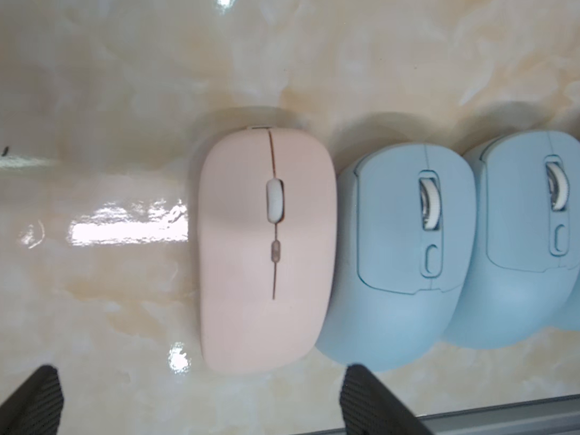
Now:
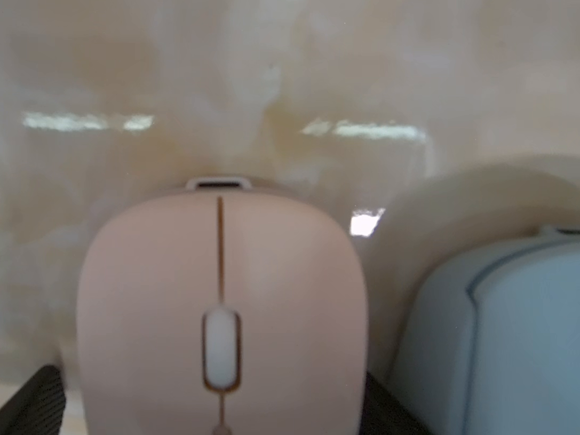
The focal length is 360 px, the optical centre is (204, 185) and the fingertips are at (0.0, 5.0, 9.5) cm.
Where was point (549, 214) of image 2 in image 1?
[398, 138]
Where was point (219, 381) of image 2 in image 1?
[275, 216]
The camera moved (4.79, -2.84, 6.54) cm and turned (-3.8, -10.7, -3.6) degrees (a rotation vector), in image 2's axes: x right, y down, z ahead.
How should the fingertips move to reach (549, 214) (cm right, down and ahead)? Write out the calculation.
Match in image 1: (398, 138)
Lens distortion: small, but non-square pixels can throw off triangulation
Depth by eye ≈ 7.5 cm
Right of the camera = (x - centre x) × depth / focal length = (549 - 204) × 7.5 / 360 = 7.2 cm
Down from the camera = (y - centre y) × depth / focal length = (214 - 185) × 7.5 / 360 = 0.6 cm
From the fingertips = (right, down, depth) - fingertips = (7.2, 0.6, 7.5) - (0.0, 5.0, 9.5) = (7.2, -4.4, -2.0) cm
Is that point where the fingertips would close? no
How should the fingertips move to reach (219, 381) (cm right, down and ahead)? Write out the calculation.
Match in image 1: (275, 216)
Lens distortion: small
Corrected for the turn = (275, 216) rotated by (3.8, 10.7, 3.6) degrees = (346, 200)
Parallax in y = 200 - 381 = -181 px
Pixels from centre = 200 - 185 = 15 px
Depth = (focal length × move down - pixels from centre × move ahead) / parallax = (360 × (-2.84) - 15 × 6.54) / (-181) = (-1022.4 - 98.1) / (-181) = -1120.5 / (-181) = 6.2 cm
Right of the camera ≈ 0.3 cm
Down from the camera ≈ 3.2 cm
From the fingertips = (right, down, depth) - fingertips = (0.3, 3.2, 6.2) - (0.0, 5.0, 9.5) = (0.3, -1.8, -3.3) cm
Is that point where the fingertips would close? no
